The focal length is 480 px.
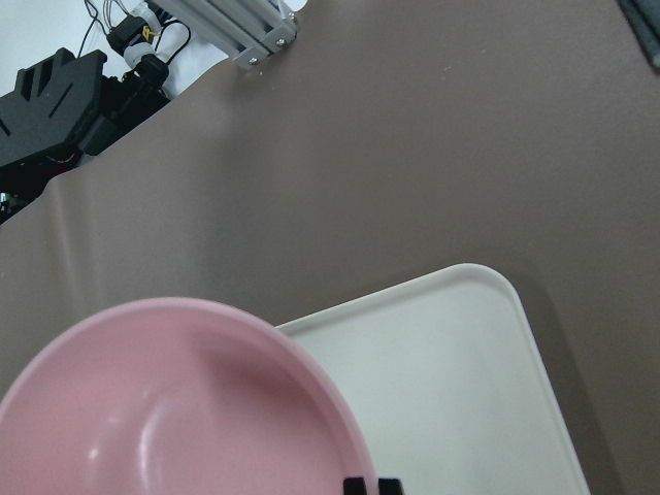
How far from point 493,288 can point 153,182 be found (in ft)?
1.246

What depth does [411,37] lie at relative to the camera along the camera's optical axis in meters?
0.385

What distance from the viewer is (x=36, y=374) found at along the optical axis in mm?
176

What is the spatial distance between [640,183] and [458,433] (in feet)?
0.646

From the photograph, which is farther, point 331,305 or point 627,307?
point 331,305

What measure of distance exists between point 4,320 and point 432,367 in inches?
23.56

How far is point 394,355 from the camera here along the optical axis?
0.352 m

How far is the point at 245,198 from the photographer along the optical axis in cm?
45.2

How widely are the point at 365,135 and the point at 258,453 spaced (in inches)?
10.80

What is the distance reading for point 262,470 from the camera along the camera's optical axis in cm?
18.9

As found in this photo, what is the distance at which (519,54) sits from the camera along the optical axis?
339 millimetres

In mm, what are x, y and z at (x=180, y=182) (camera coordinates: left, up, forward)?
(158, 67, 501)

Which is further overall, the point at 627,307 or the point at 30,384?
the point at 627,307

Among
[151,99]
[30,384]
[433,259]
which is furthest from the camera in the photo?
[151,99]

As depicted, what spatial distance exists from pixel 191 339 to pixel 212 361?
13mm

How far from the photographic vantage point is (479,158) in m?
0.343

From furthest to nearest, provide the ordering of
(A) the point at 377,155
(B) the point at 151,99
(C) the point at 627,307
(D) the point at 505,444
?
(B) the point at 151,99
(A) the point at 377,155
(D) the point at 505,444
(C) the point at 627,307

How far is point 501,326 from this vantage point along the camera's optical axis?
0.317m

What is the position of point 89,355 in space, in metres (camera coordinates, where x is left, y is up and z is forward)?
(0.093, -0.042, 0.183)

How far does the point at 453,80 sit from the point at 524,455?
0.873ft

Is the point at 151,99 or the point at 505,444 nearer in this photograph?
the point at 505,444

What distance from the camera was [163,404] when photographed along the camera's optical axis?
198 millimetres

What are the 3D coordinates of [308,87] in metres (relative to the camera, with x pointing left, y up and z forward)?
(0.020, 0.144, 0.432)
